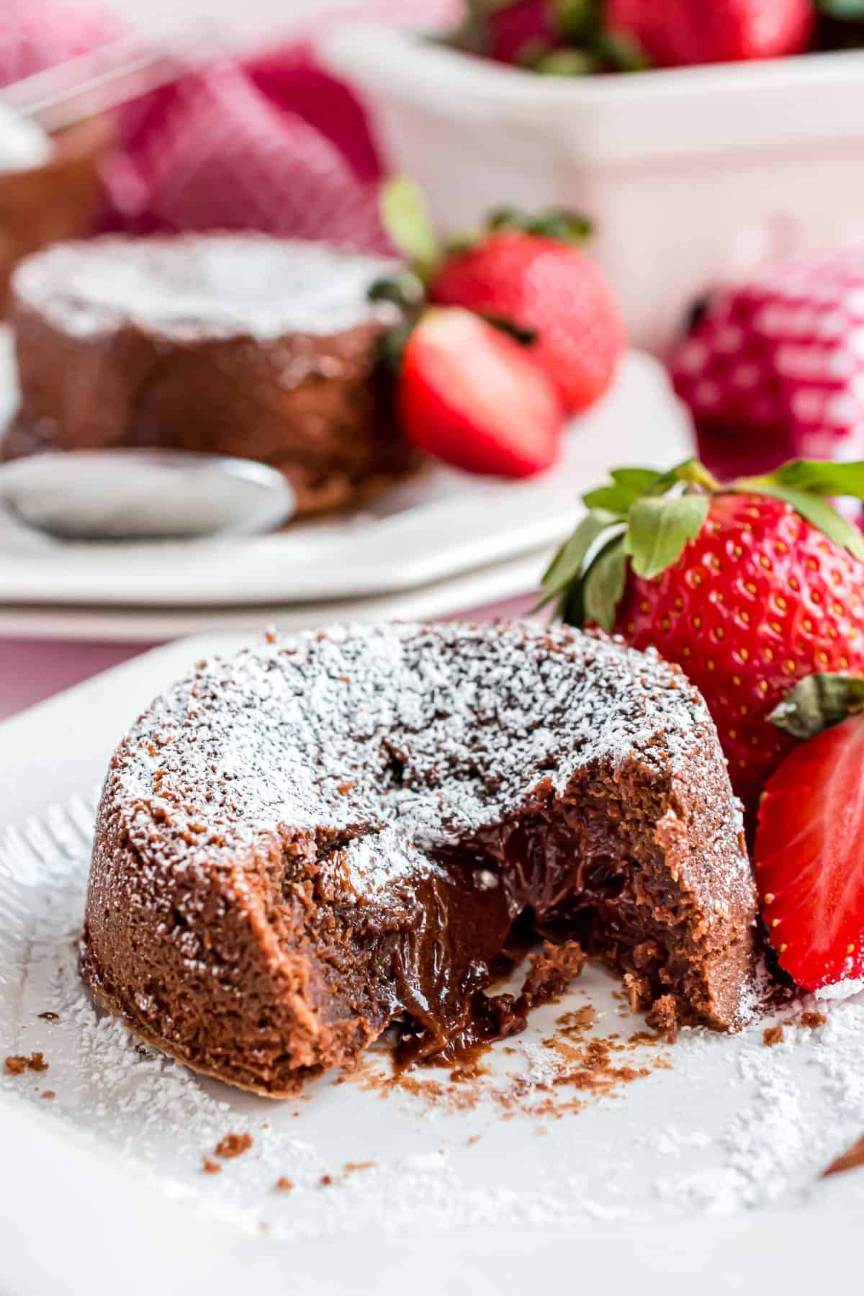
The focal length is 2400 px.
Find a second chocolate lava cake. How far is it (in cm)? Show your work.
Pixel: (410, 842)
Endpoints: (88, 894), (731, 790)
Size in the image = sqrt((731 - 88)^2 + (894 - 790)^2) = 651 px
True size ≈ 7.5 cm
Distance = focal length * true size / size in the image = 2400 * 7.5 / 651 = 27.6 cm
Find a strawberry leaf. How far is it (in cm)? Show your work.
Pixel: (410, 225)
Endpoints: (393, 179), (429, 278)
Size in the image = sqrt((429 - 393)^2 + (278 - 179)^2) = 105 px
True size ≈ 1.8 cm
Distance = focal length * true size / size in the image = 2400 * 1.8 / 105 = 41.1 cm
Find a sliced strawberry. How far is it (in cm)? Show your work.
Pixel: (477, 398)
Endpoints: (412, 333), (549, 466)
Size in the image = sqrt((549 - 412)^2 + (466 - 333)^2) = 191 px
True size ≈ 3.0 cm
Distance = focal length * true size / size in the image = 2400 * 3.0 / 191 = 37.7 cm
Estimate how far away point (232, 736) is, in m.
0.28
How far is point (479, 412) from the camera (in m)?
0.38
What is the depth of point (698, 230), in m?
0.43
